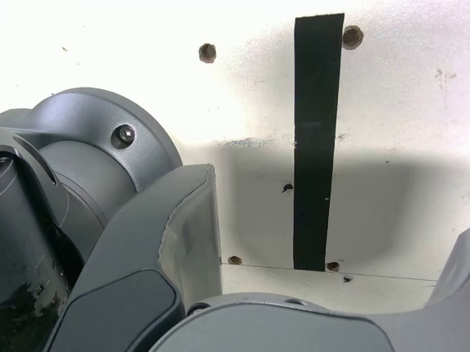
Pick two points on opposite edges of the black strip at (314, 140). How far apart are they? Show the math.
Actual size ≈ 2.0 cm
Edges: (294, 139), (334, 142)
Apparent size = √((334 − 294)² + (142 − 139)²) = 40 px
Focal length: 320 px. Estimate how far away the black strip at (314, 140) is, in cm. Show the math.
Depth = focal length × actual size / apparent size = 320 × 2.0 / 40 = 16.0 cm
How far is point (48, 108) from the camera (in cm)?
17.1
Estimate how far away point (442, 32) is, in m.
0.129
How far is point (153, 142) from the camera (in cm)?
17.4
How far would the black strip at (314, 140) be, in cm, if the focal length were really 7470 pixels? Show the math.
Depth = focal length × actual size / apparent size = 7470 × 2.0 / 40 = 373.5 cm
